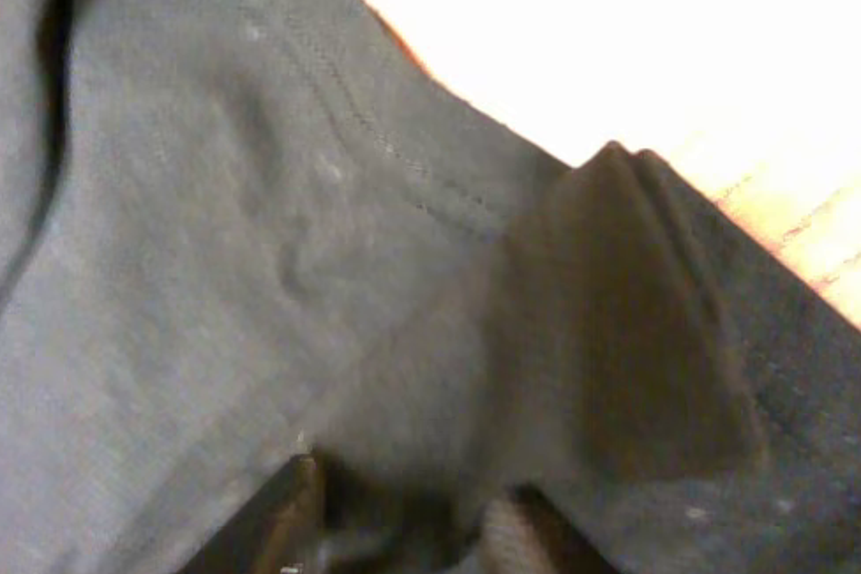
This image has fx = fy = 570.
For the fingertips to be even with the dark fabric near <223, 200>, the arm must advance 6 cm.
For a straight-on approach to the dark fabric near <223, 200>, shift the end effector 4 cm left and 3 cm up.
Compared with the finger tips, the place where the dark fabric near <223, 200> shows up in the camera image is higher.
